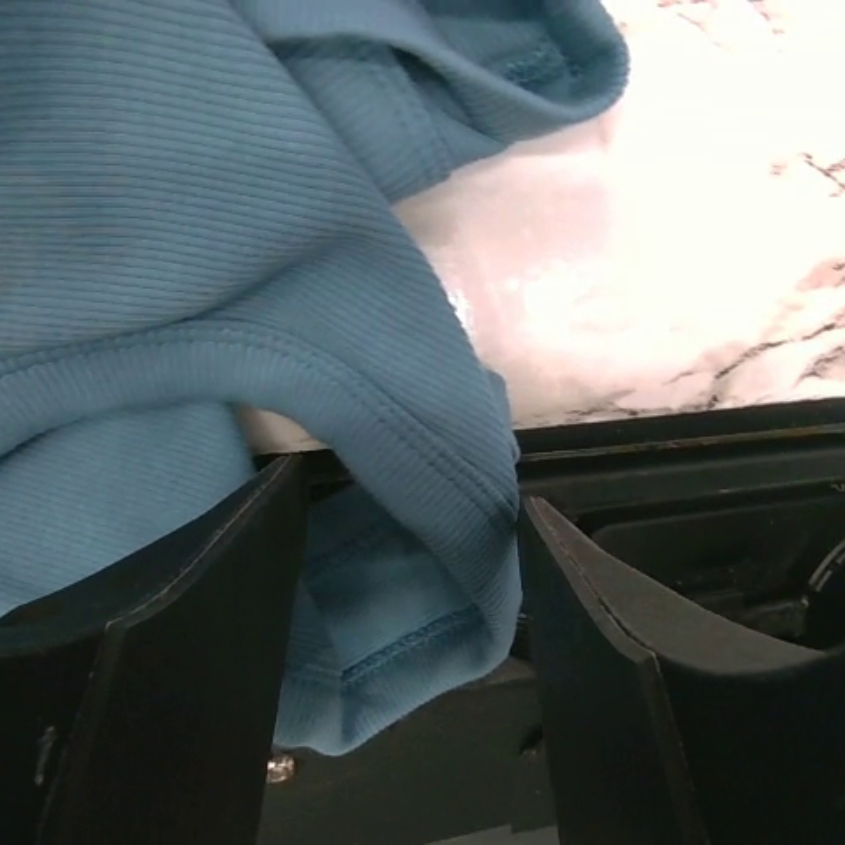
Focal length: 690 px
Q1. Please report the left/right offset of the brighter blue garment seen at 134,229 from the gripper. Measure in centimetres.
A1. Just about 4.1 cm to the left.

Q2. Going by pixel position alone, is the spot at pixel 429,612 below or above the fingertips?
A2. The spot at pixel 429,612 appears below the fingertips in the camera image.

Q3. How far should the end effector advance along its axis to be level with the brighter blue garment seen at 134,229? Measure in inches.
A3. The brighter blue garment seen at 134,229 is 0.5 in ahead.

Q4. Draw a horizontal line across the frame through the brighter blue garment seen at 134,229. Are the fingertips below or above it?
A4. In the frame, the fingertips are below the brighter blue garment seen at 134,229.

